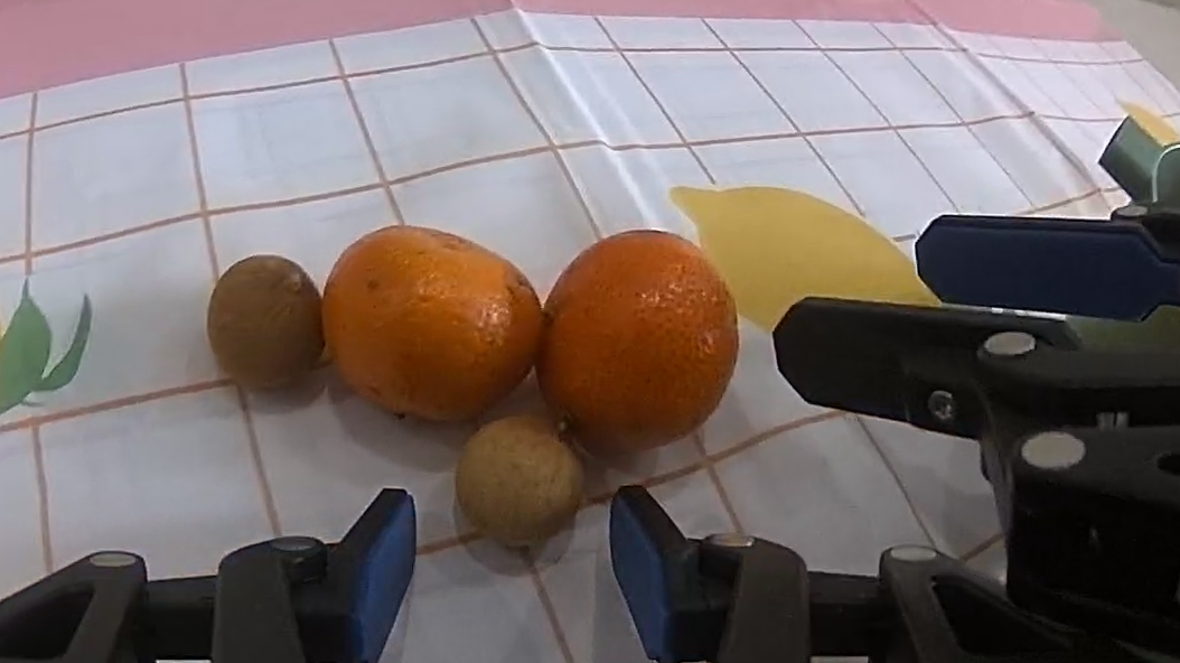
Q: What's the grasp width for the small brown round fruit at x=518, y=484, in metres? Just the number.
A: 0.025
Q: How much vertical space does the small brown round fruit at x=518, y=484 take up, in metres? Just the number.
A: 0.022
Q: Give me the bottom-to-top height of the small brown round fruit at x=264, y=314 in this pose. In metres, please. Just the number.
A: 0.023
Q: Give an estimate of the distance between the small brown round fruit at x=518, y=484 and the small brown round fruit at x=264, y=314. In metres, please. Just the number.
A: 0.064
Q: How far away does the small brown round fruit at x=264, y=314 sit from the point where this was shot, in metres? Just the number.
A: 0.173
